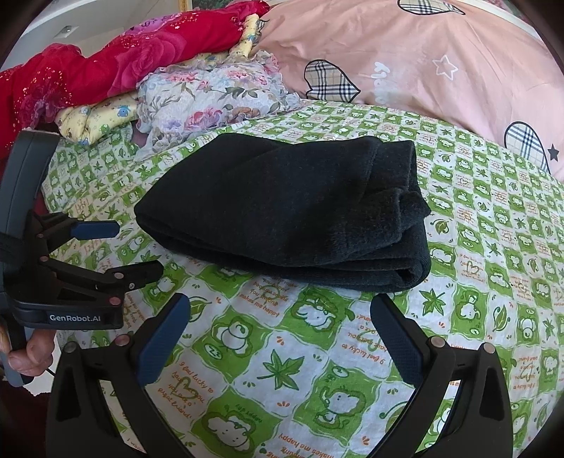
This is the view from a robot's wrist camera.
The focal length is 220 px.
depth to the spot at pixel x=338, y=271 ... 138 mm.
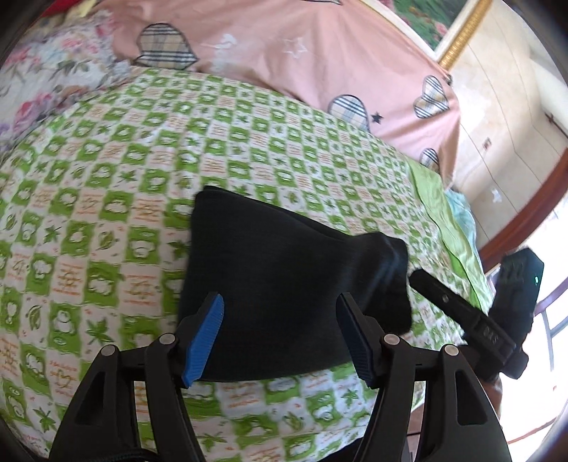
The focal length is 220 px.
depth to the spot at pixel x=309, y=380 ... 178 mm.
